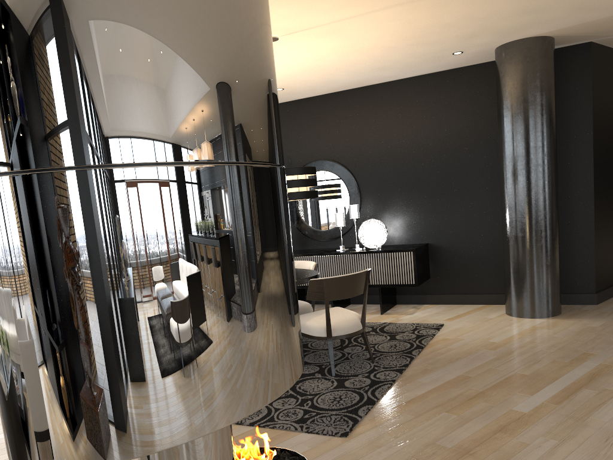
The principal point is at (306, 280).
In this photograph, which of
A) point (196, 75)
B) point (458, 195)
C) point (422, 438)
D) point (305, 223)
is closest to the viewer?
point (196, 75)

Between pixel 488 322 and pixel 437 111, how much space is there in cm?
253

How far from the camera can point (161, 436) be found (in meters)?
1.11

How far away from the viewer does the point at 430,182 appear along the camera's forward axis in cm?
633

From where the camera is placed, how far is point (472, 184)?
6.12 meters

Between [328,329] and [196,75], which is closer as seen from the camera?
[196,75]

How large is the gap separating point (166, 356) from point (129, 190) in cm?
35

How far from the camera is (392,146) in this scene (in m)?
6.46

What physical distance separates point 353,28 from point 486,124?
237cm

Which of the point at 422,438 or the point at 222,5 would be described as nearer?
the point at 222,5

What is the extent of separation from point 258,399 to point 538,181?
476 cm

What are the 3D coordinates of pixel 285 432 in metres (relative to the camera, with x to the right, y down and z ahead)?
(-0.13, 0.94, 3.26)

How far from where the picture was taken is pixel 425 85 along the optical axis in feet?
20.2

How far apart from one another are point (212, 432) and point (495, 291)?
5588 mm

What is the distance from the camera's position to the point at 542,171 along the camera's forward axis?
5.19 metres

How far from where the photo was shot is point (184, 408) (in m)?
1.13

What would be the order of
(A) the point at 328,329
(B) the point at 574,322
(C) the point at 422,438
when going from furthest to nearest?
(B) the point at 574,322 → (A) the point at 328,329 → (C) the point at 422,438

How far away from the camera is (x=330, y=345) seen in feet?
13.8

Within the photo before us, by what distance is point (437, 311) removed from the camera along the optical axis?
20.2 ft

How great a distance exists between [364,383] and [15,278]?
3200 mm

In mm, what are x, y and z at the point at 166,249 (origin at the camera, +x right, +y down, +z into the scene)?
(-289, -64, 1088)

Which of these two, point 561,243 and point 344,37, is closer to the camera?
point 344,37

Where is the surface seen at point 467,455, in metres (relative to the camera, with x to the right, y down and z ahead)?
(0.84, 0.92, 2.77)
